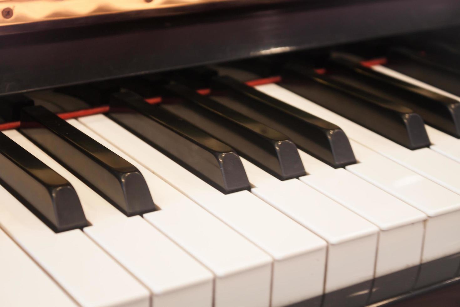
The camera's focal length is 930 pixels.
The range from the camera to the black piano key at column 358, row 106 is 40.6 cm.
